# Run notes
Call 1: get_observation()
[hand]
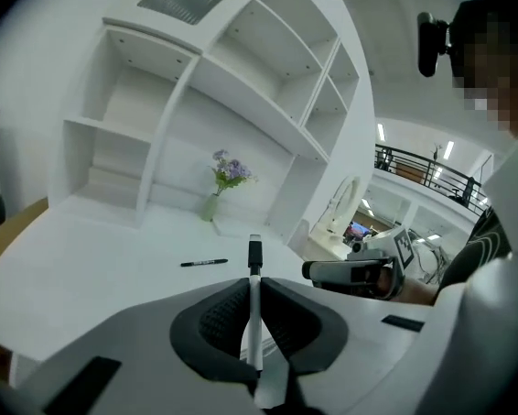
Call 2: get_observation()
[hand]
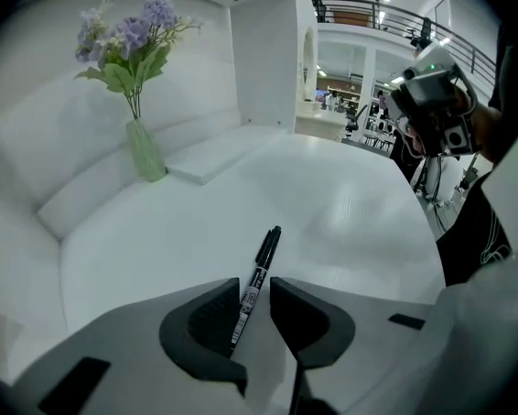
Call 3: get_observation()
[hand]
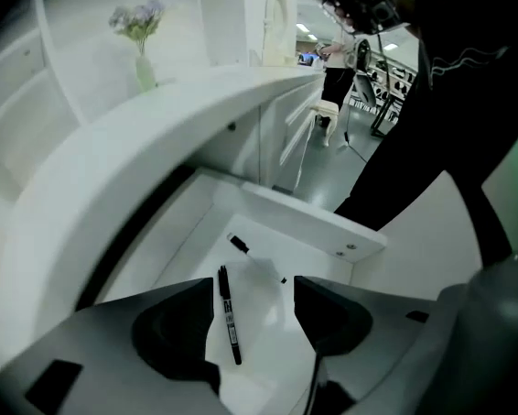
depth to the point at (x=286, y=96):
14.7 centimetres.
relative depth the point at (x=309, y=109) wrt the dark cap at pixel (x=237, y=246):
9.0 centimetres.
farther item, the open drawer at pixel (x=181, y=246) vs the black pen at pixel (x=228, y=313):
The open drawer.
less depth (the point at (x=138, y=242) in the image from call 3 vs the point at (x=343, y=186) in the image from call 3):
The point at (x=138, y=242) in the image from call 3.
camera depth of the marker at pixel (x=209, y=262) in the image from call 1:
36.9 centimetres.
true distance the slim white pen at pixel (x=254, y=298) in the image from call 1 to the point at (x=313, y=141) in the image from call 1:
66.0 centimetres.
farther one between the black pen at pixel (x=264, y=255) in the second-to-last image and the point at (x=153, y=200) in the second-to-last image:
The point at (x=153, y=200) in the second-to-last image.
